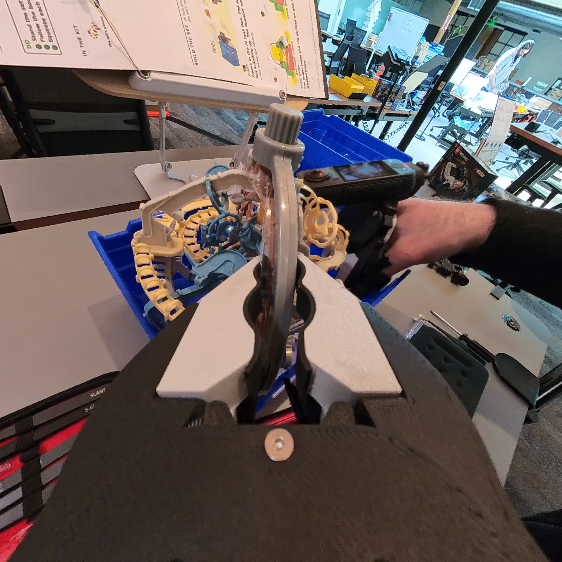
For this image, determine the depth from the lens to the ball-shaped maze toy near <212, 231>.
Approximately 173 mm
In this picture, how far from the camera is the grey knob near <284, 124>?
Approximately 127 mm
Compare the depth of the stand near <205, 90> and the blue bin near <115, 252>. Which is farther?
The stand
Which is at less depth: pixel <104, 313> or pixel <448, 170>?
Pixel <104, 313>
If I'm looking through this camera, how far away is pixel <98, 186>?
Approximately 394 mm
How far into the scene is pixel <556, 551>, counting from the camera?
Approximately 195 mm
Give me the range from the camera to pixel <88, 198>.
Approximately 372 mm
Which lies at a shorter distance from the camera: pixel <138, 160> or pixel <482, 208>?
Pixel <482, 208>
